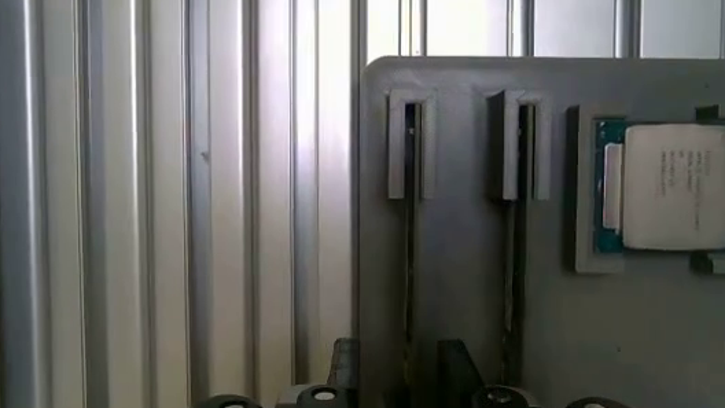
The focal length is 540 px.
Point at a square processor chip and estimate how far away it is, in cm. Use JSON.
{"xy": [673, 187], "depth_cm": 17.8}
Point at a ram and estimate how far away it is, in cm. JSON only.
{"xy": [409, 257], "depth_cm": 19.3}
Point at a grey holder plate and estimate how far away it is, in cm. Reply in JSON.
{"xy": [468, 133], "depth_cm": 19.1}
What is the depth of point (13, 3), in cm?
20.2
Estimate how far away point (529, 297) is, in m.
0.193
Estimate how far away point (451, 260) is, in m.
0.193
